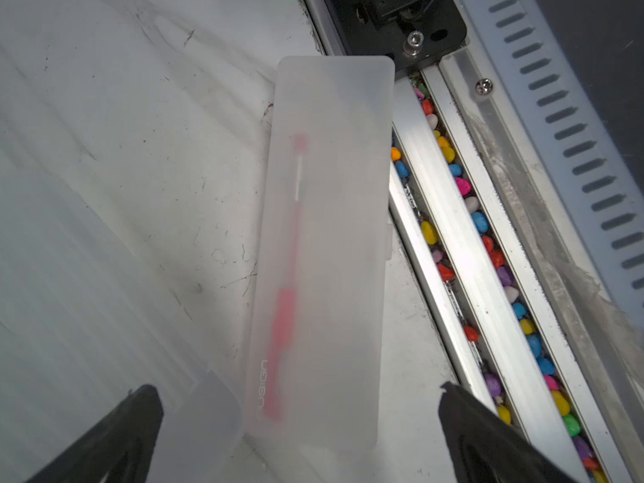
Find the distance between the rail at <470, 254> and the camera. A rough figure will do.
Around 17 centimetres.
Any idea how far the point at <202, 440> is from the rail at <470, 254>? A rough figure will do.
About 19 centimetres.
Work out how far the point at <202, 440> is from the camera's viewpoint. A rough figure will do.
About 16 centimetres.
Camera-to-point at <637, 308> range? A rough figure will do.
The camera is 16 centimetres from the point at <637, 308>.
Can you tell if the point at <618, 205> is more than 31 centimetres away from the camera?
No.
